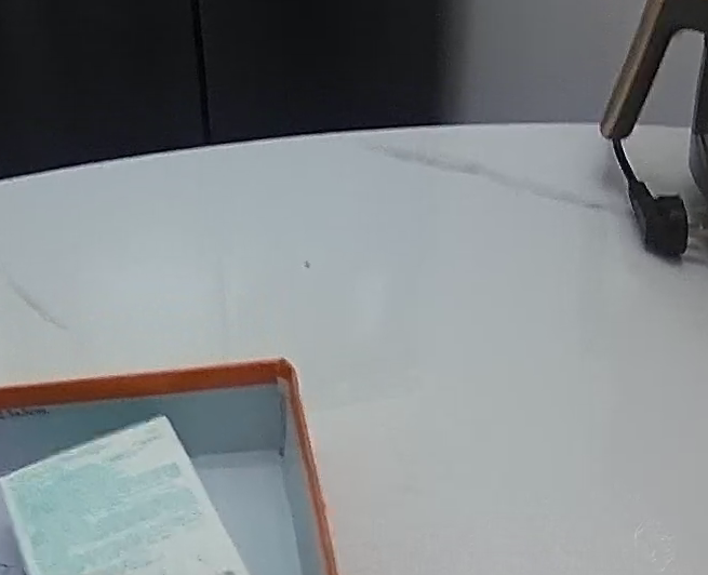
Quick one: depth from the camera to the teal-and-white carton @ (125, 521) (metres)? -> 0.258 metres
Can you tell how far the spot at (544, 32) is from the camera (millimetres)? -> 1133 millimetres
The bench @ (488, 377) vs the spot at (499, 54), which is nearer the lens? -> the bench @ (488, 377)
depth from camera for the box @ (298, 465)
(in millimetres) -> 285 millimetres
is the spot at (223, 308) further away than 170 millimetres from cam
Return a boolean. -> true
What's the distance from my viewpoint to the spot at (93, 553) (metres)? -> 0.247 metres
